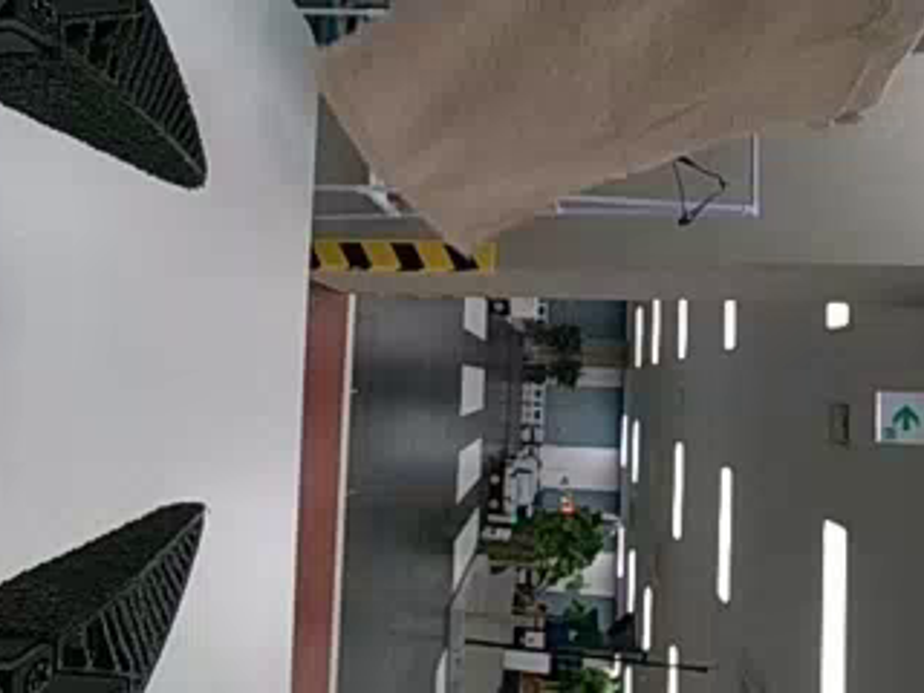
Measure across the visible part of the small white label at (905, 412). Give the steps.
Physical size: about 21.4 cm
Edge pixels: (905, 394), (905, 443)
Size in the image = 443 - 394 = 49 px
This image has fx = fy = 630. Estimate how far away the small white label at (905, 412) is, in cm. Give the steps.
Distance from the camera = focal length * physical size / size in the image = 630 * 21.4 / 49 = 275.1 cm
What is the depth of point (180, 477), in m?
0.380
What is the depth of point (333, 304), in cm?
289.1
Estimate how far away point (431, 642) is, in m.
5.367
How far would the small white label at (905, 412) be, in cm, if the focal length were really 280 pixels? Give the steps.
Distance from the camera = focal length * physical size / size in the image = 280 * 21.4 / 49 = 122.3 cm
